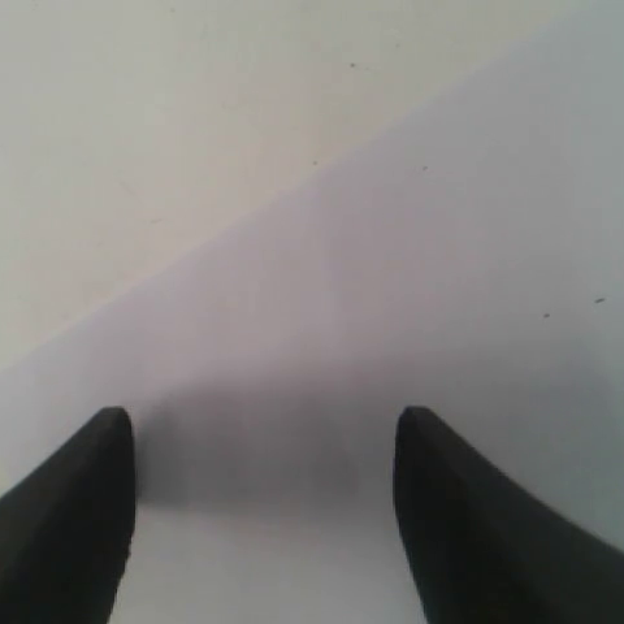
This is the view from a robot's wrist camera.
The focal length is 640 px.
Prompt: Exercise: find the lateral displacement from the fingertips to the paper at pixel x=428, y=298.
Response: Just about 3.6cm to the right.

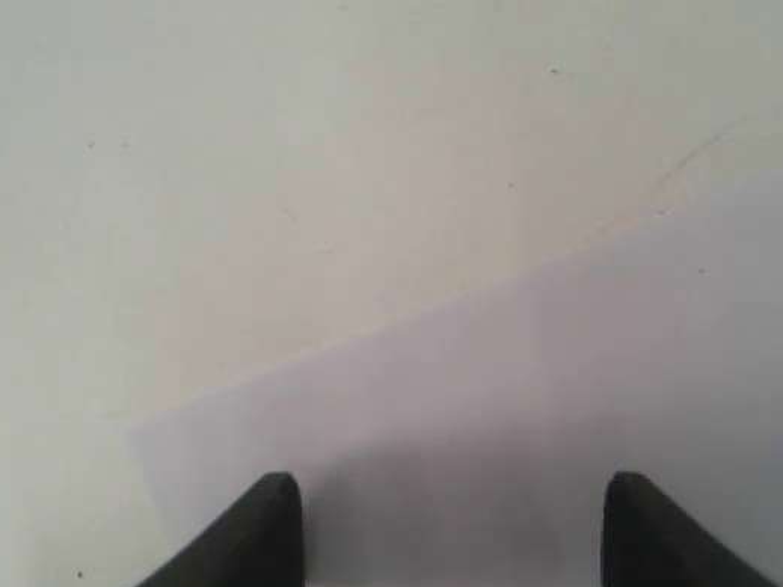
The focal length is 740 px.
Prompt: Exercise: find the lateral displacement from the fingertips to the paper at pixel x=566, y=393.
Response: Just about 2.1cm to the right.

